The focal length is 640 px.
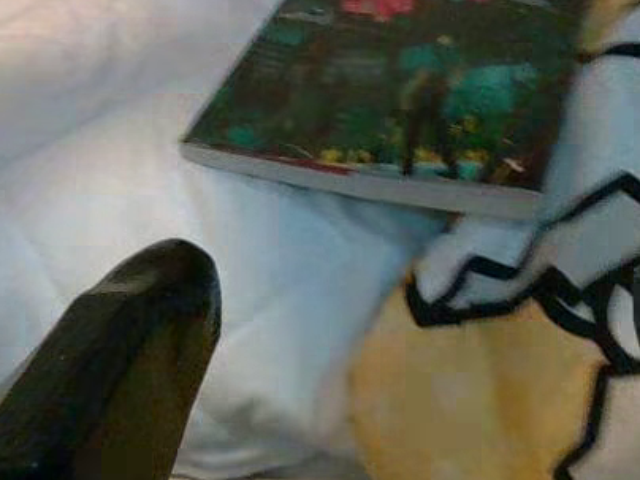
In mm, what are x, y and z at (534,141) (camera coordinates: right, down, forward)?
(70, -32, 208)

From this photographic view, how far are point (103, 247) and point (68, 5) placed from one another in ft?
0.601

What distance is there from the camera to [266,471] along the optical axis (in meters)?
0.250

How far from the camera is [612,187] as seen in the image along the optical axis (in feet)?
0.637

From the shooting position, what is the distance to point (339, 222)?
23.7cm

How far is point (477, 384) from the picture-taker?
19.7cm

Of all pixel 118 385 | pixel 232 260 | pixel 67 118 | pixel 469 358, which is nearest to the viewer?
pixel 118 385

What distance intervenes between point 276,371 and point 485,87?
0.410ft

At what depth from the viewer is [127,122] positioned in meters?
0.291

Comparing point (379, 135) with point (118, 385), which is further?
point (379, 135)

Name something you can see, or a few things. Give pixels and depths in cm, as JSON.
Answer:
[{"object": "dark-covered book", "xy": [412, 30], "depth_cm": 26.5}]

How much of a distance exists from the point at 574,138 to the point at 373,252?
7.9cm

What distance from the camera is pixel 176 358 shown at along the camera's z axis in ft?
0.280

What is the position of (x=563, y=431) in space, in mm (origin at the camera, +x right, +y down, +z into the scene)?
(72, 57, 189)

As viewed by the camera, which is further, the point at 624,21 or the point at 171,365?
the point at 624,21

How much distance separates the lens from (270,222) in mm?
244

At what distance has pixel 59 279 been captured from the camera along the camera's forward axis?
0.258 metres

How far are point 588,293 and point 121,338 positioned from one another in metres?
0.155
